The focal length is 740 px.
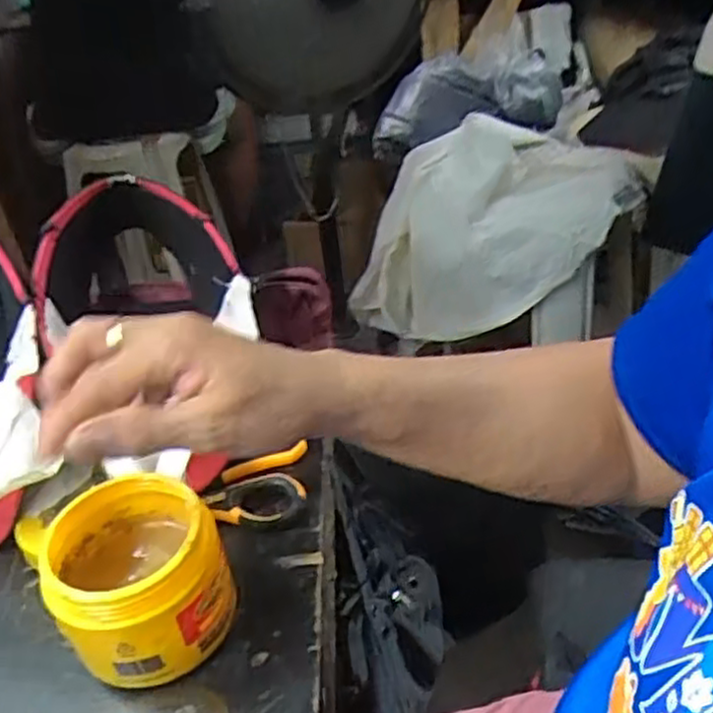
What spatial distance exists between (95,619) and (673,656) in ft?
0.902

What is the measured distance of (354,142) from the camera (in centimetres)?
145.5

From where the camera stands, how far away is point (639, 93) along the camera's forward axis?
143.9cm

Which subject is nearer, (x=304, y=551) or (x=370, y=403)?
(x=370, y=403)

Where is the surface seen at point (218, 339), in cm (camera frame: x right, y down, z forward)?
(-6.4, -0.8, 34.2)

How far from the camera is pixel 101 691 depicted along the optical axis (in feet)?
1.388

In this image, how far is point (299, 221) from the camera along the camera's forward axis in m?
1.912

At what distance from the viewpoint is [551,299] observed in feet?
3.711

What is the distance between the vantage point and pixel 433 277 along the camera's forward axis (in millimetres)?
1111

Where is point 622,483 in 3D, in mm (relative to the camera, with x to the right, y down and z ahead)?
(149, 71, 417)

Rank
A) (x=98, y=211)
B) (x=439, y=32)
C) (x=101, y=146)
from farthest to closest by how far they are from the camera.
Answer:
1. (x=101, y=146)
2. (x=439, y=32)
3. (x=98, y=211)

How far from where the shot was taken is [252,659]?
0.433 m

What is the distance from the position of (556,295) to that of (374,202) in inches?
27.94

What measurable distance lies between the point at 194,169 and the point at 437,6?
797 mm

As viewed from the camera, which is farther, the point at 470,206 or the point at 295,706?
the point at 470,206

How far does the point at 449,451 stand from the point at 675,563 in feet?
0.493

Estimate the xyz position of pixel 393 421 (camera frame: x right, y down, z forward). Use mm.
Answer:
(19, 33, 373)

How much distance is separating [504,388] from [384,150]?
1.178m

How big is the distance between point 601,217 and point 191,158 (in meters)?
1.135

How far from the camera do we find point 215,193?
210.9 cm

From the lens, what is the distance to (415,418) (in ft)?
1.228

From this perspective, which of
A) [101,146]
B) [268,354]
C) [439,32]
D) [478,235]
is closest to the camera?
[268,354]

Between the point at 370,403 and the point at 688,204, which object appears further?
the point at 688,204
